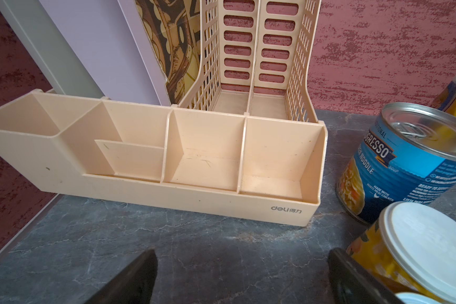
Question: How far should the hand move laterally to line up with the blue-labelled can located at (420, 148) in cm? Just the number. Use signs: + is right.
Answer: +15

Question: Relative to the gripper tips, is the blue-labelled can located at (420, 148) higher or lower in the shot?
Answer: higher

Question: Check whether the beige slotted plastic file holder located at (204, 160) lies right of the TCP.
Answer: no

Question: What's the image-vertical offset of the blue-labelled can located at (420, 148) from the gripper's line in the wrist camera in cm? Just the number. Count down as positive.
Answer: -3

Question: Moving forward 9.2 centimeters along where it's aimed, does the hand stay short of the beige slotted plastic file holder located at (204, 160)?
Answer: yes

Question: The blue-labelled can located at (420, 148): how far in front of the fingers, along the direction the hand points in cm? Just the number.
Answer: 7

